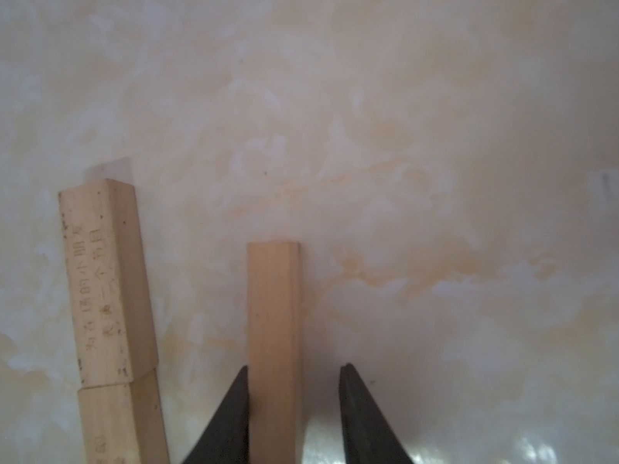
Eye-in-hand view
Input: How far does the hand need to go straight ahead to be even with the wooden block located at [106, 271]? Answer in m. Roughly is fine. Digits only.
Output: 0.02
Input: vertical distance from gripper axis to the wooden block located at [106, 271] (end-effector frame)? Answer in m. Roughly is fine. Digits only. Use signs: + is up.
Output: +0.03
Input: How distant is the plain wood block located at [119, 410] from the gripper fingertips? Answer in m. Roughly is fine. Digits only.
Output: 0.07
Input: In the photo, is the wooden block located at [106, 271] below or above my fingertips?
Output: above
